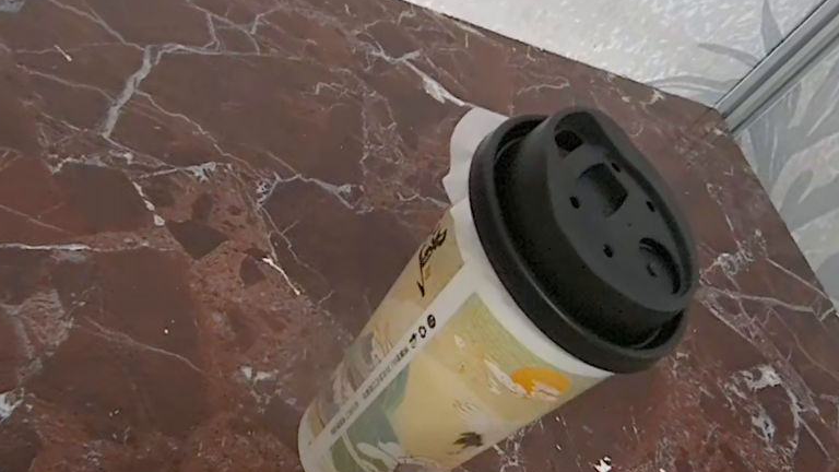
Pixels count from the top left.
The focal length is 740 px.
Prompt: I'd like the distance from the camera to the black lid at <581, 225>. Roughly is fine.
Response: roughly 22 cm

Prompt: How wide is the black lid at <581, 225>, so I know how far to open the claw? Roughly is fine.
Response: roughly 9 cm

